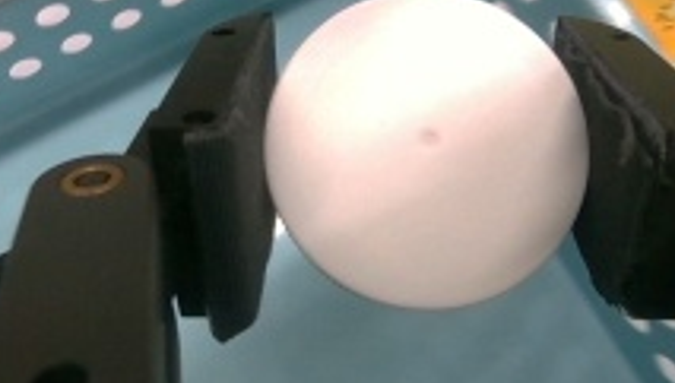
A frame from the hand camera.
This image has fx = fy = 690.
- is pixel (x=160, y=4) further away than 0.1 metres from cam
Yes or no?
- yes
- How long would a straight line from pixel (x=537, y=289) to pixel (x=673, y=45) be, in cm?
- 8.6 centimetres
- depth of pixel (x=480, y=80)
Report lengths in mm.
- 78 millimetres
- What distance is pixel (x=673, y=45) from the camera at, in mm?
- 202 millimetres
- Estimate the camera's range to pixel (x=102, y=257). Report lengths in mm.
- 63 millimetres
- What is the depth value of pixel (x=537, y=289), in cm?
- 19.1 centimetres
